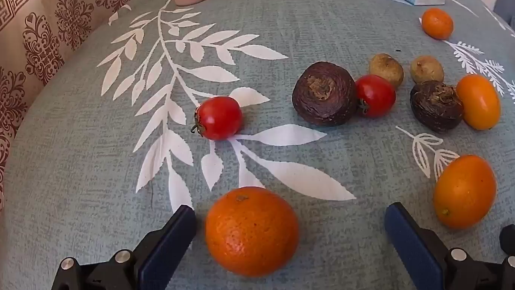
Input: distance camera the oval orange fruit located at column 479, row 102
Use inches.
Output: about 4.8 in
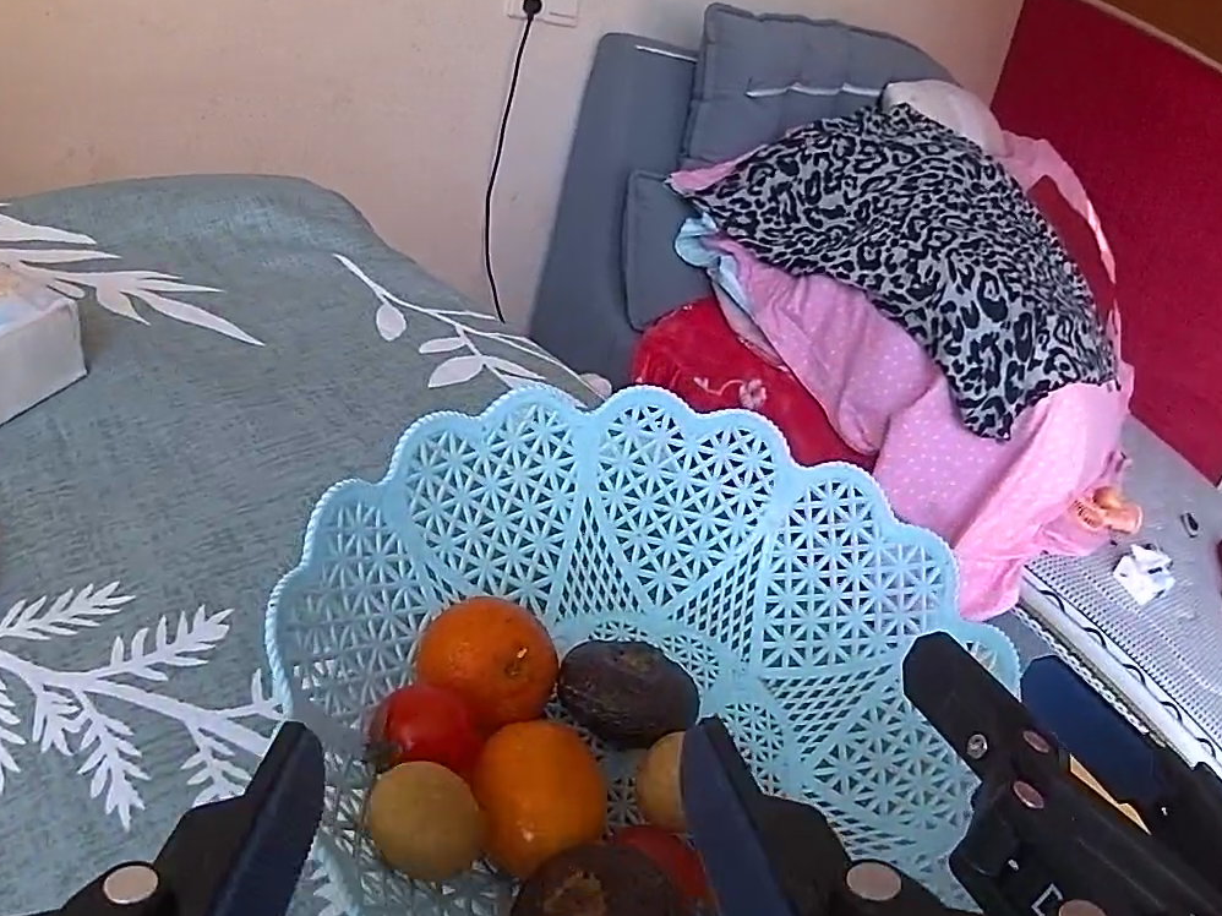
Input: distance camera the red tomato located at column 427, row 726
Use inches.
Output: about 7.0 in
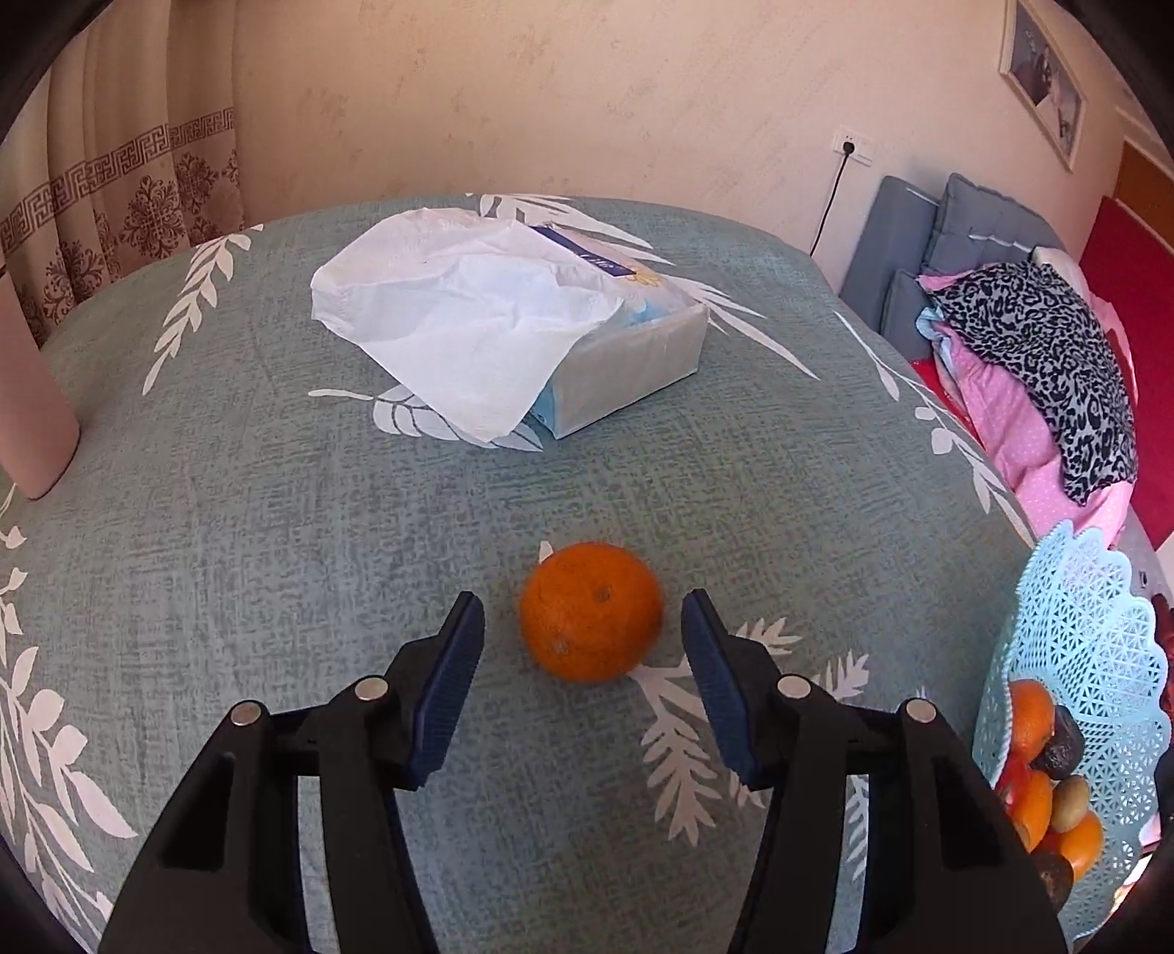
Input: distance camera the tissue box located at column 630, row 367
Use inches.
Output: about 7.0 in
